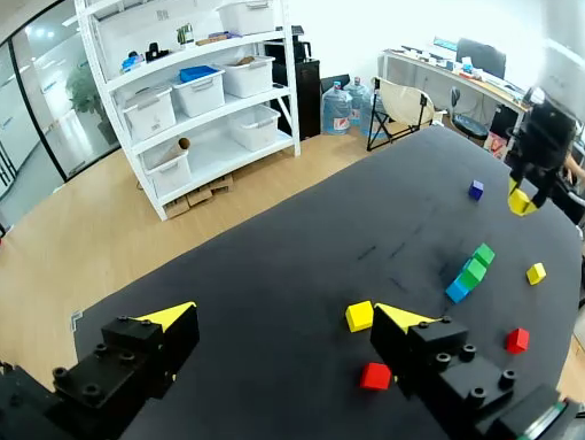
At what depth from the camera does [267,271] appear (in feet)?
1.200

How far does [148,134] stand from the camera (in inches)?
43.16

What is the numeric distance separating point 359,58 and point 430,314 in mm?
2708

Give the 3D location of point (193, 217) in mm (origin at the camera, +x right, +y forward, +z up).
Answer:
(-636, 1461, 14)

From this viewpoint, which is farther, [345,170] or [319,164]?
[319,164]

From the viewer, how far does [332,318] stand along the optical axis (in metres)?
0.310

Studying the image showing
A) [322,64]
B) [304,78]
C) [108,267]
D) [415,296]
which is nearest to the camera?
[415,296]

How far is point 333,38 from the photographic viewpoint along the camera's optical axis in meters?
1.859

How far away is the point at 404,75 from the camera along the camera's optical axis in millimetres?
2511

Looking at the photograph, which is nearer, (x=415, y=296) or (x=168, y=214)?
(x=415, y=296)

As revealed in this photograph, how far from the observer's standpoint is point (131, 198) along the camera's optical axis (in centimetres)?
162.6

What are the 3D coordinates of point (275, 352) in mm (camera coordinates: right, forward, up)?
(-20, 282, -172)

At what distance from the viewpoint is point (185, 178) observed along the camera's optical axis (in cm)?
141.6

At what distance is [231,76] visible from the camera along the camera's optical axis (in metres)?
1.244

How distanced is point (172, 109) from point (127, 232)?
892 millimetres

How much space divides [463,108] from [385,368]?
10.417 feet

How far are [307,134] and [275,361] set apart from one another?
1.937 m

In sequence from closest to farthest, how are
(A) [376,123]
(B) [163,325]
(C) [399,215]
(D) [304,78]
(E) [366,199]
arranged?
(B) [163,325]
(C) [399,215]
(E) [366,199]
(D) [304,78]
(A) [376,123]

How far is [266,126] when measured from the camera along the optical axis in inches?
61.73

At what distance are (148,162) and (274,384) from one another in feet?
4.922

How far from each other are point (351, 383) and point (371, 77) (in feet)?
9.768

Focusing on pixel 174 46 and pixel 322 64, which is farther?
pixel 322 64

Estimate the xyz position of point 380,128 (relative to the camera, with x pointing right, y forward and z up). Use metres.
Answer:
(0.718, 1.778, 0.743)
